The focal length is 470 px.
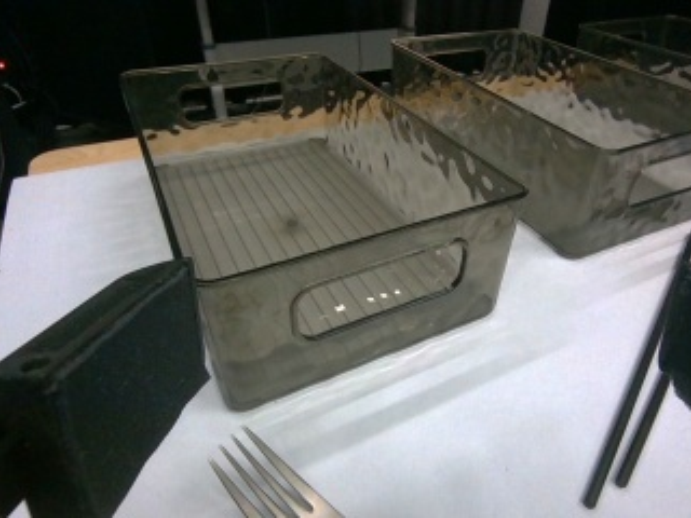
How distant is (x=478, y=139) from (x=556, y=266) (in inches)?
4.58

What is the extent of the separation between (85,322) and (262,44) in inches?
68.69

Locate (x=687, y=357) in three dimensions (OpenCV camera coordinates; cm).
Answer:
(5.9, 1.7, 7.5)

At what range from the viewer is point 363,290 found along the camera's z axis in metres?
0.272

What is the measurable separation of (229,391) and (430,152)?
0.574ft

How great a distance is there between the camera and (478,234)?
0.210 metres

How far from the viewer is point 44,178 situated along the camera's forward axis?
38.6 cm

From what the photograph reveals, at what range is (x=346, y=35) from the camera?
5.674 ft

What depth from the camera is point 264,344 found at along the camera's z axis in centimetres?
19.4

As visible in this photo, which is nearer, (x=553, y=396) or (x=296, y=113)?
(x=553, y=396)

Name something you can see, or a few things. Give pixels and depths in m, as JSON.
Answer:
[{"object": "fork", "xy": [271, 486], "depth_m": 0.187}]

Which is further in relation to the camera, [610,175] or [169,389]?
[610,175]

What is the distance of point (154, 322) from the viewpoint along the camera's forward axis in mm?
74

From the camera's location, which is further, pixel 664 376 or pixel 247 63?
pixel 247 63

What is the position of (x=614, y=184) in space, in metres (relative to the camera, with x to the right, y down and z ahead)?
(0.157, -0.044, 0.261)

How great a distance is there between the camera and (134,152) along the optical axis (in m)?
0.465

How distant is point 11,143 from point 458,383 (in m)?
1.524

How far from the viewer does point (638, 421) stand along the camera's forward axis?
201mm
